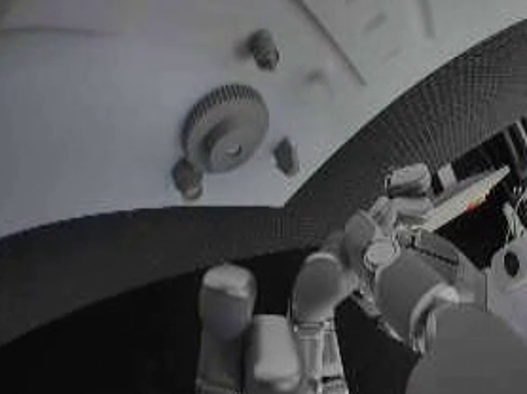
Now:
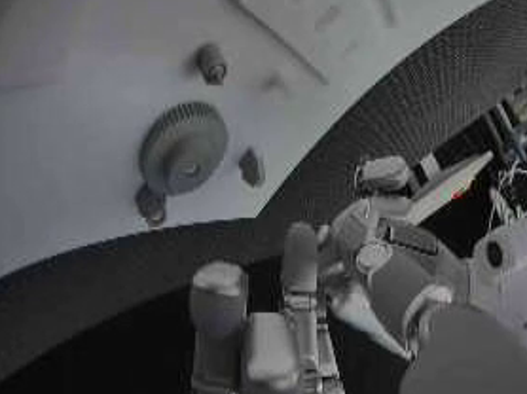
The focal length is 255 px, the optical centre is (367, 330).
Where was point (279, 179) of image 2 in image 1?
[310, 170]
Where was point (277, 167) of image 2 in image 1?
[309, 159]
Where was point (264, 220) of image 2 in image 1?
[289, 212]
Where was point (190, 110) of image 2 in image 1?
[238, 92]
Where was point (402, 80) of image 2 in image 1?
[433, 90]
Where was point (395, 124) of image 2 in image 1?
[421, 131]
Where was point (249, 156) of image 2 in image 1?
[284, 145]
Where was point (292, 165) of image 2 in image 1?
[322, 160]
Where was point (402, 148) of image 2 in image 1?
[425, 156]
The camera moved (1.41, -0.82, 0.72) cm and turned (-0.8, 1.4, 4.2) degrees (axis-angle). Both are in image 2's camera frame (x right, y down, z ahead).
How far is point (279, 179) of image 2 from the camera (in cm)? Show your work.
Match in image 1: (310, 170)
Lens distortion: too large to triangulate
Depth by eye ≈ 26.2 cm
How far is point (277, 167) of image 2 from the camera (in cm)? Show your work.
Match in image 1: (309, 159)
Lens distortion: too large to triangulate
Depth by eye ≈ 23.9 cm
